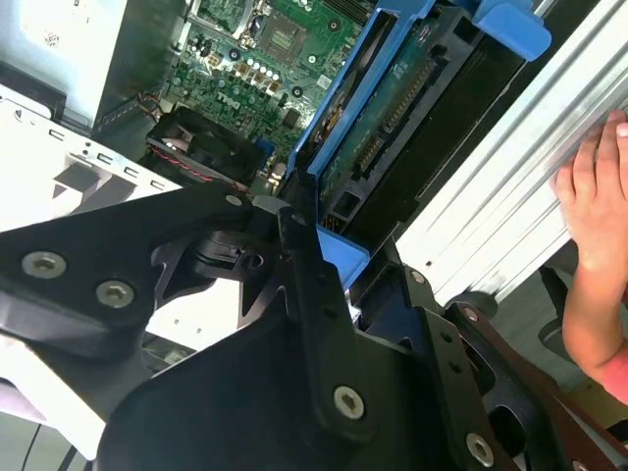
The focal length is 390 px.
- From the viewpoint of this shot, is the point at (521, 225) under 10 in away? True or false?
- False
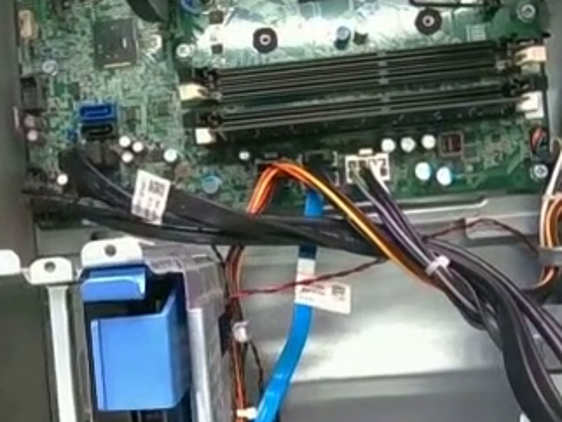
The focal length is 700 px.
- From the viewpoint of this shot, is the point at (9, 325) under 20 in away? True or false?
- True
